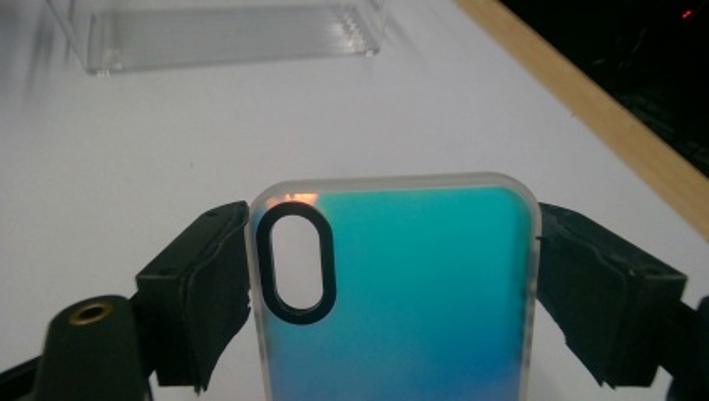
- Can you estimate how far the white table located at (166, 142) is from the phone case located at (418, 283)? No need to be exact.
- 9 inches.
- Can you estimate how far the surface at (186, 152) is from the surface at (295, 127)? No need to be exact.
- 3 inches.
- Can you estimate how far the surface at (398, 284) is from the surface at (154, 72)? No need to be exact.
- 12 inches.
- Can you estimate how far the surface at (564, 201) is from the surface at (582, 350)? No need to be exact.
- 9 inches.
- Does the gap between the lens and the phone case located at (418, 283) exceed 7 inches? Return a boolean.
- False
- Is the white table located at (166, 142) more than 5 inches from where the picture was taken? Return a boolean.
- True
